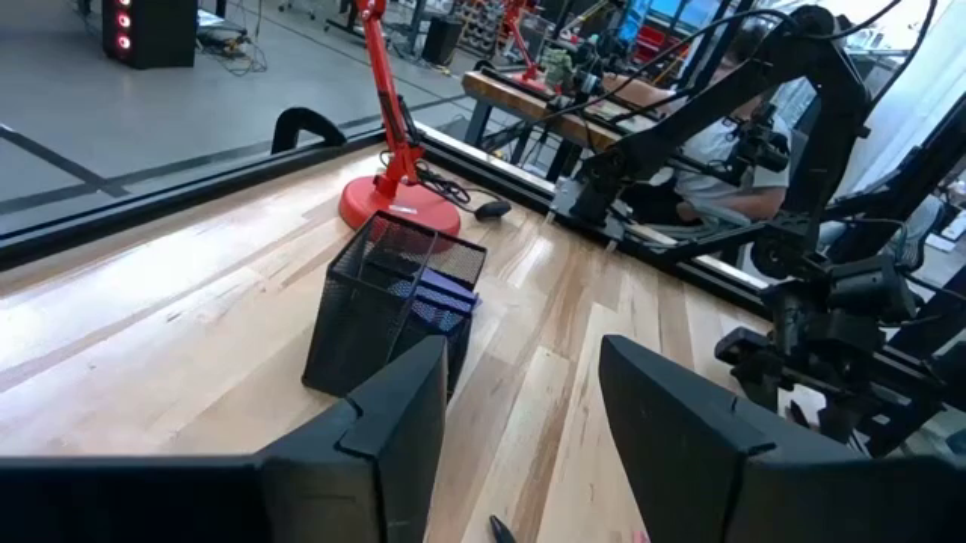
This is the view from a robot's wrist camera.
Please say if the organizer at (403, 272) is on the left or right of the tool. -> left
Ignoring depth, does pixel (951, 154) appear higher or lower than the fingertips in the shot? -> higher
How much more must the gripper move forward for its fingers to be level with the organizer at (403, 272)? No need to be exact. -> around 27 centimetres
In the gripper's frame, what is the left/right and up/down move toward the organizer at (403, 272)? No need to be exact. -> left: 8 centimetres; down: 7 centimetres
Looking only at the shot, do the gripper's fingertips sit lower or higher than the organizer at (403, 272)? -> lower
